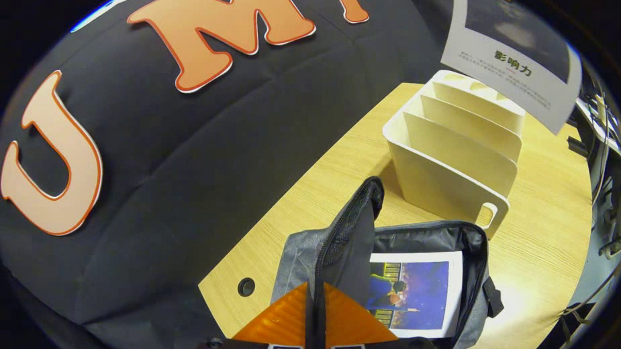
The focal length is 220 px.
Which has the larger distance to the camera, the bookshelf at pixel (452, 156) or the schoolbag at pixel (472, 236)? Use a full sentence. For the bookshelf at pixel (452, 156) versus the schoolbag at pixel (472, 236), the deeper object is the bookshelf.
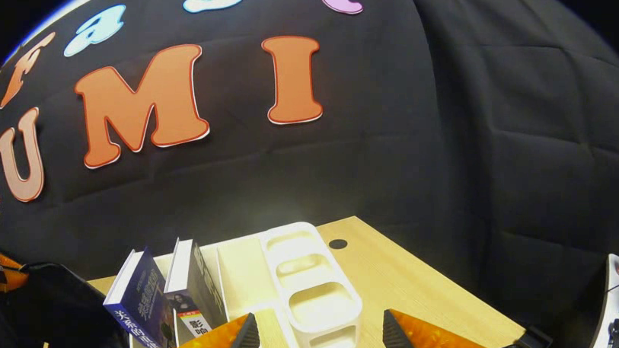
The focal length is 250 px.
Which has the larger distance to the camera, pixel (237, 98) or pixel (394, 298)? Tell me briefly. For pixel (237, 98) versus pixel (394, 298), the deeper object is pixel (237, 98).
